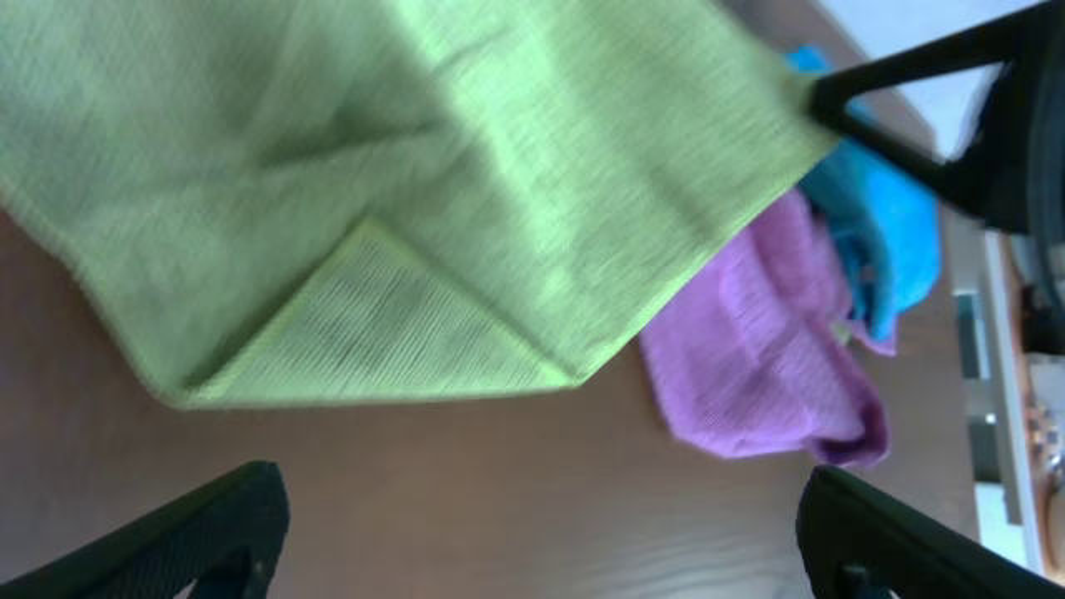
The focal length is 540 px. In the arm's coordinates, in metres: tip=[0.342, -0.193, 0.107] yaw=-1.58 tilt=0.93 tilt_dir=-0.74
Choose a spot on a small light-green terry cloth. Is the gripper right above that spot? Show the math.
Small light-green terry cloth: at (378, 200)
Spot straight below the gripper: (302, 445)
Offset right in the picture ~ 0.015 m
Offset up in the picture ~ 0.087 m
Picture right, in the arm's axes = (cos(yaw), sin(yaw)) = (cos(-1.58), sin(-1.58)) = (-0.009, -1.000)
Picture up, in the arm's axes = (-sin(yaw), cos(yaw)) = (1.000, -0.009)
Move = offset right * picture right + offset up * picture up = 0.015 * (-0.009, -1.000) + 0.087 * (1.000, -0.009) = (0.087, -0.016) m
New position = tip + move = (0.342, -0.193) + (0.087, -0.016) = (0.429, -0.209) m
Distance to move = sqrt(0.087**2 + (-0.016)**2) = 0.088 m
Lined up (within 0.02 m)? 0.088 >= 0.02, so no
